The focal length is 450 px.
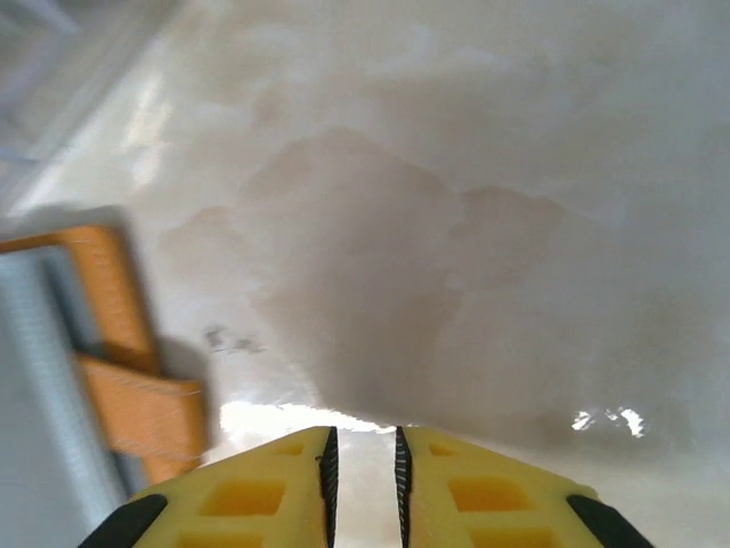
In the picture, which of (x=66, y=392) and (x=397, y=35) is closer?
(x=397, y=35)

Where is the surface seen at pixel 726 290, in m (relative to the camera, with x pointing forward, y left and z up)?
(0.083, -0.067, -0.002)

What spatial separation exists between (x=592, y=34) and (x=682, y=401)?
0.072 m

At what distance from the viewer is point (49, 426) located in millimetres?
112

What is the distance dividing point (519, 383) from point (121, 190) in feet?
0.324

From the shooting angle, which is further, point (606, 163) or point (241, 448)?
point (241, 448)

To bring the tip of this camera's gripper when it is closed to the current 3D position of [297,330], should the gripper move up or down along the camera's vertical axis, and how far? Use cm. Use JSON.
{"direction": "up", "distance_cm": 2.4}

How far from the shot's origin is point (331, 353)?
10.2cm

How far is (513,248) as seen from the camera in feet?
0.291

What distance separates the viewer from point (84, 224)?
0.106 metres

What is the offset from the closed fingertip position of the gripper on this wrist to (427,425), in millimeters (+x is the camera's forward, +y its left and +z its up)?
(8, -13, 2)

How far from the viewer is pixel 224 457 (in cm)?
11.4

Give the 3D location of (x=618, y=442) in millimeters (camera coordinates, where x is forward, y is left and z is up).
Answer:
(93, -53, -34)

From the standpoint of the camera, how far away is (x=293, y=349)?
10.3 cm

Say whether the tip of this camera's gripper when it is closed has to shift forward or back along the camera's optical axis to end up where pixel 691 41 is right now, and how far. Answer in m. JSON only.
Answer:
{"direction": "back", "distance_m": 0.018}

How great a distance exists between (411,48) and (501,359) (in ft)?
0.211

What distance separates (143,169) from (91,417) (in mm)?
64

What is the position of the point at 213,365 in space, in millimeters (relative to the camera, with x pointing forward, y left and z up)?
(109, 37, -21)

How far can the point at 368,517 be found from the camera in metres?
0.110

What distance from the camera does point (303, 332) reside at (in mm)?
102

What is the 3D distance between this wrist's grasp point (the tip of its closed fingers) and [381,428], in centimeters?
1.1

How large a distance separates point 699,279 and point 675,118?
30mm

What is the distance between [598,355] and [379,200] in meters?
0.054

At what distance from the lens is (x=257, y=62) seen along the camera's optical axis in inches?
3.54

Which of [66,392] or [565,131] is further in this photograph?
[66,392]
